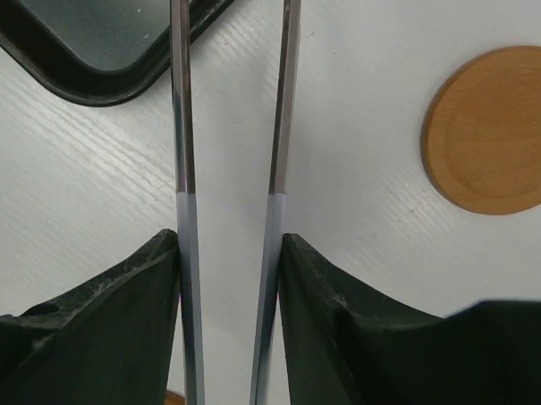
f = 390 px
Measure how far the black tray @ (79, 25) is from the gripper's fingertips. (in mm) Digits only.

133

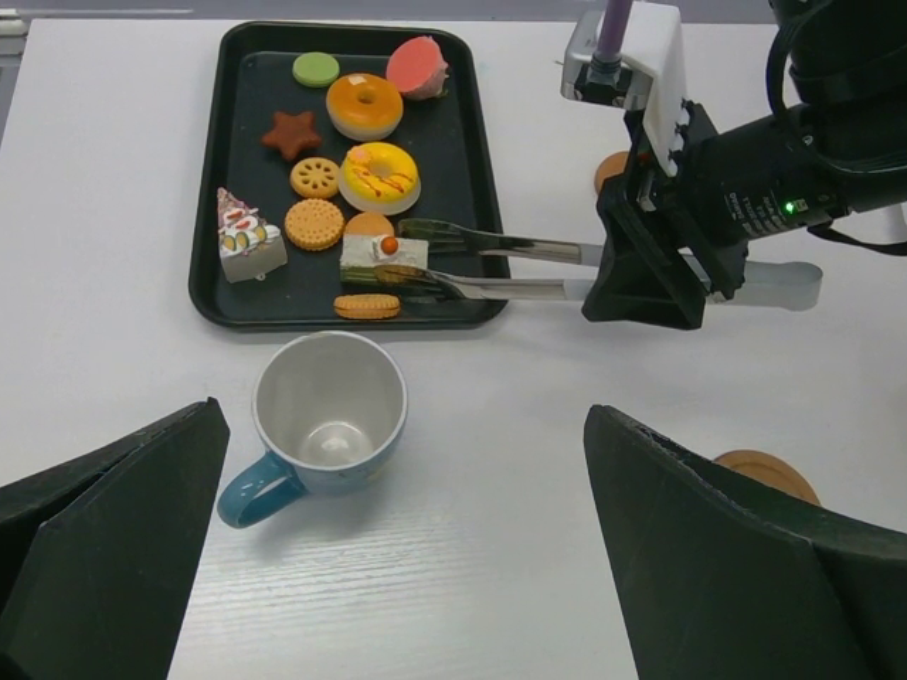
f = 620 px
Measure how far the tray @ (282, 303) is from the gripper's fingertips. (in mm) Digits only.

339

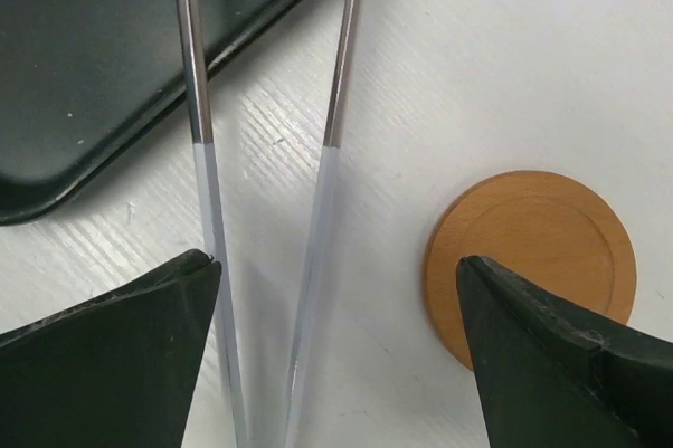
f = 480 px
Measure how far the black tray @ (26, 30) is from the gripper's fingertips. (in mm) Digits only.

157

